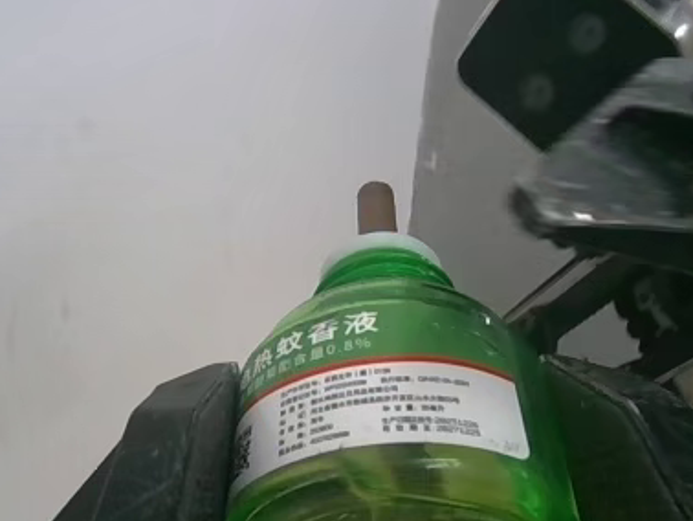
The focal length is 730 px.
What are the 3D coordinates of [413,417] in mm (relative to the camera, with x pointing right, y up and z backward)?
(7, -16, -74)

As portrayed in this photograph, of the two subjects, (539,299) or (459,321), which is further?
(539,299)

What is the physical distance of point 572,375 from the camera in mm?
85

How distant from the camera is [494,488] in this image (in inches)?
2.85

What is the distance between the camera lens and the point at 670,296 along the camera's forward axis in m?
0.123

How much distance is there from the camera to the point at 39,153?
13.25 inches

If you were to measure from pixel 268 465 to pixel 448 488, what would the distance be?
1.9 cm

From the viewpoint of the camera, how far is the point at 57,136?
345mm

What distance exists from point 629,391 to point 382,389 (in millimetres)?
27

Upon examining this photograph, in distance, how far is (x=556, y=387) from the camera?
0.286 ft

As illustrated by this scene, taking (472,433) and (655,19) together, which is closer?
(472,433)

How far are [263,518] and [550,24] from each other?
112 millimetres

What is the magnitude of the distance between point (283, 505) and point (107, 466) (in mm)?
18

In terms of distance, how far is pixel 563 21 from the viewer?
5.61 inches

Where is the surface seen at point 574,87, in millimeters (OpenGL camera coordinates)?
(46, 34, -149)

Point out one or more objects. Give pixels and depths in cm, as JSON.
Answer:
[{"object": "bottle", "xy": [385, 441], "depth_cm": 7.2}]

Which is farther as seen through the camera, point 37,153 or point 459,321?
point 37,153

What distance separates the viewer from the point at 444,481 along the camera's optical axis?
0.234 ft
